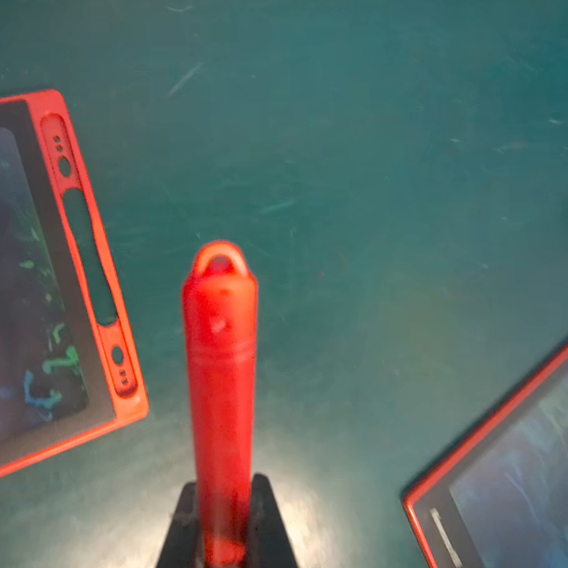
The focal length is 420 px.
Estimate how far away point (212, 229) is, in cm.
20.5
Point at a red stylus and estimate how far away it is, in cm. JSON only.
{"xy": [223, 285], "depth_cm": 6.4}
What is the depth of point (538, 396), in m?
0.267
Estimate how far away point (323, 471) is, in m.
0.219
